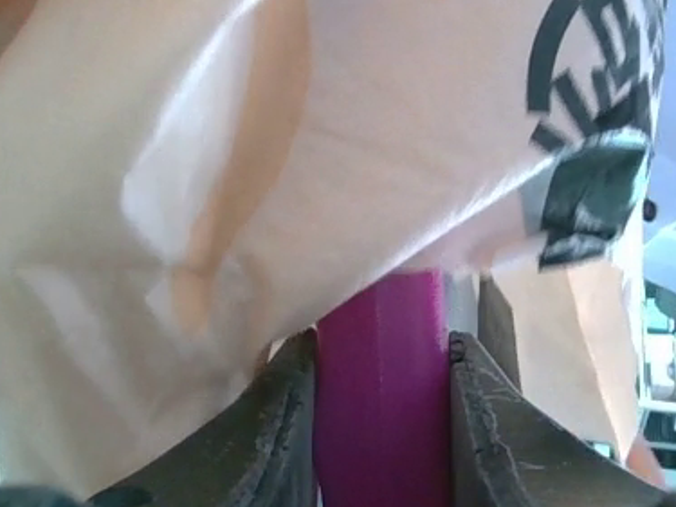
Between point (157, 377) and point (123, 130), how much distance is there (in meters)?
0.041

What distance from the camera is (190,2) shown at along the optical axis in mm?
100

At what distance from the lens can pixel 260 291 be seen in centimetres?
12.5

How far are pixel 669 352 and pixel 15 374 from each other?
15.361 ft

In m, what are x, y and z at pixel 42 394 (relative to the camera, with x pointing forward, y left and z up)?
(0.118, 0.043, -0.021)

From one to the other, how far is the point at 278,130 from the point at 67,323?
0.042 m

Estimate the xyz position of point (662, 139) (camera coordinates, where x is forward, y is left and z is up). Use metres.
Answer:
(0.758, -0.328, 0.115)

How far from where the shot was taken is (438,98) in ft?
0.390

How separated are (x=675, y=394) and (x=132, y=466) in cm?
456.5

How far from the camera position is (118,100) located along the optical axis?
0.103 meters

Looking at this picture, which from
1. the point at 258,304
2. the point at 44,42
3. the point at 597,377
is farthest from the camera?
the point at 597,377

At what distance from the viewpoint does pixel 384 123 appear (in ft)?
0.393

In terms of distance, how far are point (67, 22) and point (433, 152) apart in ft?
0.180

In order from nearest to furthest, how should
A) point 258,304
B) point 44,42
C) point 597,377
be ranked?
point 44,42 < point 258,304 < point 597,377

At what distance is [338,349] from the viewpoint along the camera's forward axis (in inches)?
4.94

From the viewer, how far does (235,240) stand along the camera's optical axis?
12.5 cm

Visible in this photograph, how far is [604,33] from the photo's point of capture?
4.71 inches

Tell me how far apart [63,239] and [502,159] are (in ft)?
0.216

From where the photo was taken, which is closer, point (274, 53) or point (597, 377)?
point (274, 53)

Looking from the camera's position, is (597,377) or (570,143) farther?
(597,377)

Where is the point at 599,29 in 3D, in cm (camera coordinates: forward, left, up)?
(11.9, -4.1, 3.5)

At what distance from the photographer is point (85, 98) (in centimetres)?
10.3
